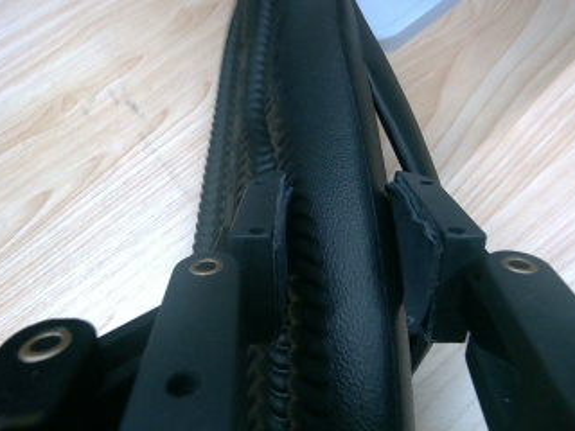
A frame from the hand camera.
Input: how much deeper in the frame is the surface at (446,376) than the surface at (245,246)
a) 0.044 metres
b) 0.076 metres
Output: b) 0.076 metres
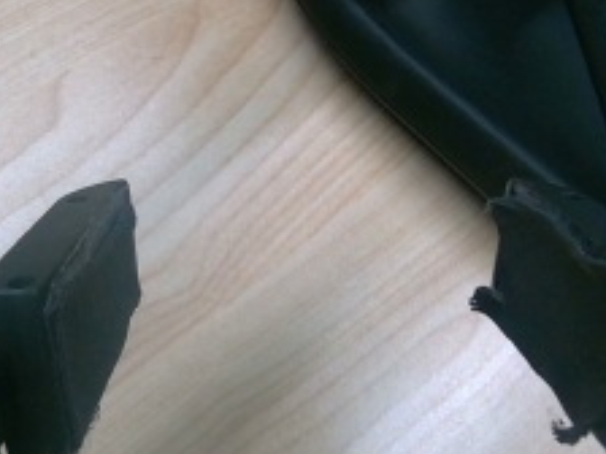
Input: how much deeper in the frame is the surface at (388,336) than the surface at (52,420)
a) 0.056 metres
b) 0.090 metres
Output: b) 0.090 metres
